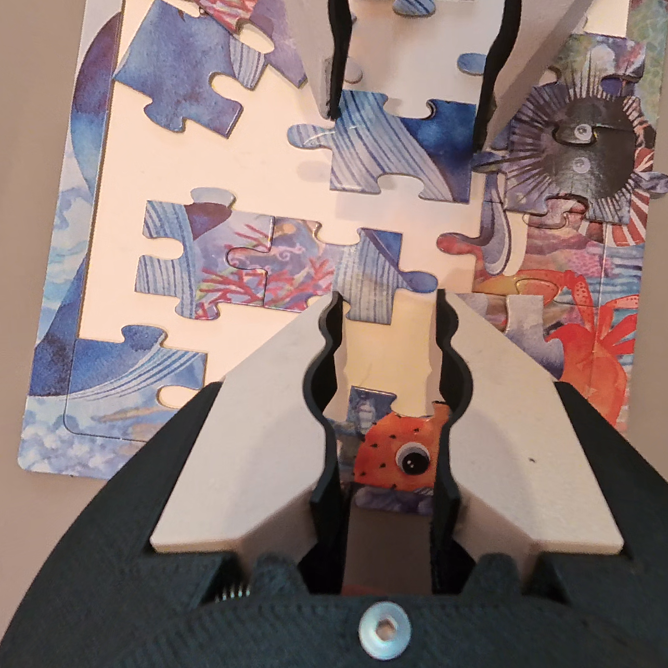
- Determine the distance from pixel (513, 400) to pixel (473, 489). Answer in centimeters. Answer in JSON.
- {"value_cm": 2.5}
- Does pixel (291, 452) lie farther from the camera than pixel (230, 91)? Answer in JSON.
- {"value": false}
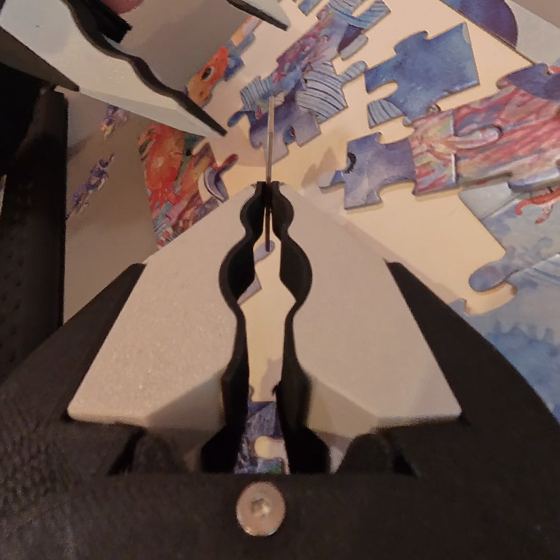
- Determine the distance from pixel (70, 148) to pixel (259, 285). Answer in centimeters. Answer in JSON.
- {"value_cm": 32.4}
- Does pixel (259, 285) lie farther from the camera than pixel (70, 148)? Answer in JSON.
- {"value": false}
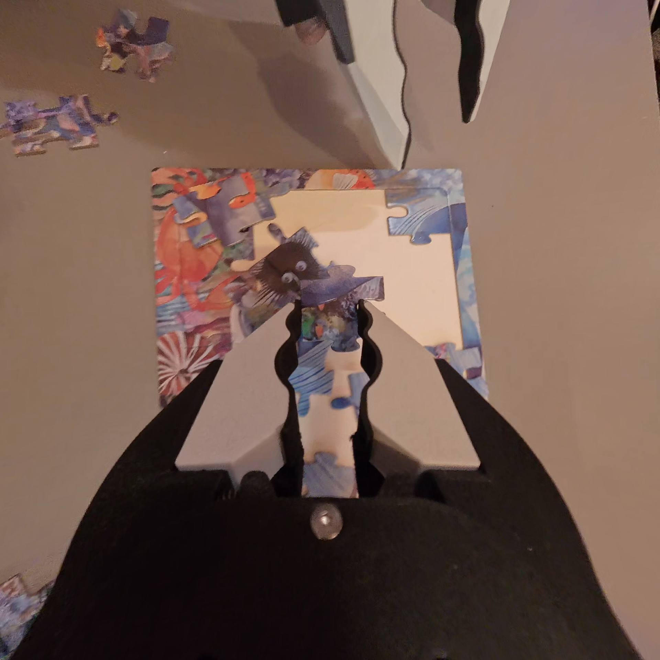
- Determine the distance from pixel (63, 444) to pixel (315, 581). Answer in centimeters. Answer in JSON.
- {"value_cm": 19.6}
- Does pixel (431, 648) lie farther from the camera than pixel (541, 211)? Answer in JSON.
- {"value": false}
